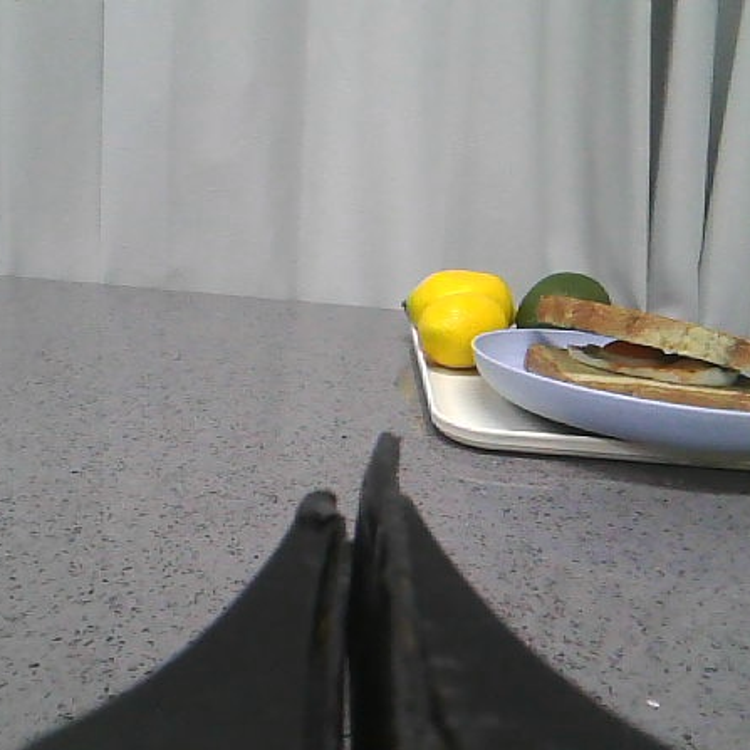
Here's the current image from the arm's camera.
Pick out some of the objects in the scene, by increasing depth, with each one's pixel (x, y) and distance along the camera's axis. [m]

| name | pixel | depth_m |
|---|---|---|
| yellow lemon | [447, 328] | 0.580 |
| yellow lemon | [447, 282] | 0.646 |
| yellow lemon | [572, 284] | 0.651 |

